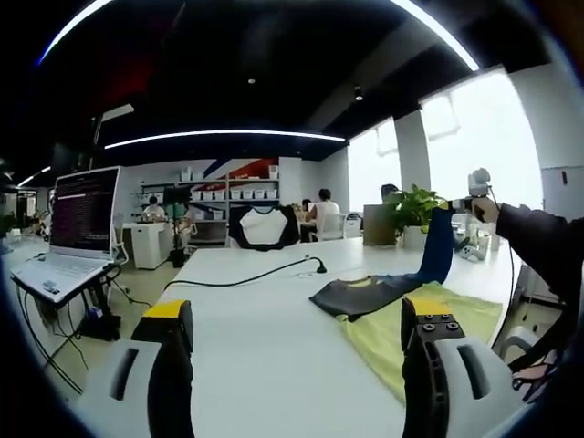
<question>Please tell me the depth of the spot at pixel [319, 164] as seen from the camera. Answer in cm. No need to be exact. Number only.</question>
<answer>588</answer>
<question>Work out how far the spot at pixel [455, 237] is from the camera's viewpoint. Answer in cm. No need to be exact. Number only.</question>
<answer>83</answer>
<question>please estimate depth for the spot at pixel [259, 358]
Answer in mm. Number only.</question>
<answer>243</answer>
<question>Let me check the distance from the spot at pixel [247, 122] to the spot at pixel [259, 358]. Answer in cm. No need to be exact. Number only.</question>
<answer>412</answer>
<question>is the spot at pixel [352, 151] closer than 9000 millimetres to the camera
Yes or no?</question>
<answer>Yes.</answer>
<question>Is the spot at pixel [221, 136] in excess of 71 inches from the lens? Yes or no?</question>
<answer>Yes.</answer>
